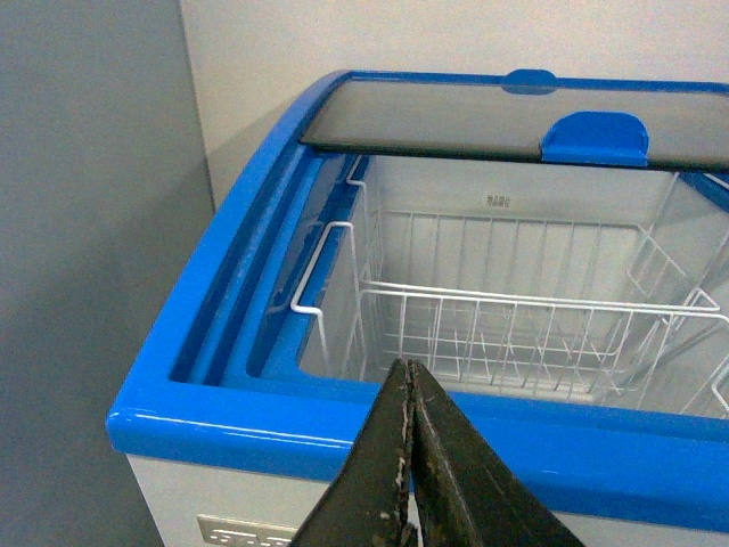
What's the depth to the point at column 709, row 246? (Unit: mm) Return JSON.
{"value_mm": 528}

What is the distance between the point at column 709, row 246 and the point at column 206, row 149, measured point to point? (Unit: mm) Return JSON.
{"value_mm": 719}

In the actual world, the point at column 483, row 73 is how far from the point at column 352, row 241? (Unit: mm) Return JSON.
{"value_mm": 368}

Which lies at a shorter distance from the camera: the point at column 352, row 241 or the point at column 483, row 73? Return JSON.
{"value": "point at column 352, row 241"}

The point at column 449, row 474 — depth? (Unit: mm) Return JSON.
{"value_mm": 67}

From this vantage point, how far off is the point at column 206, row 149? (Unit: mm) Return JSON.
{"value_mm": 744}

